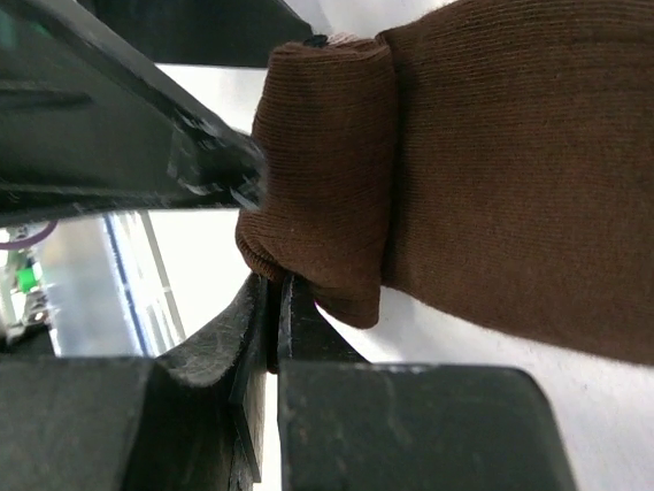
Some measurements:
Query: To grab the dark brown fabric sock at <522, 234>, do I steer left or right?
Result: Right
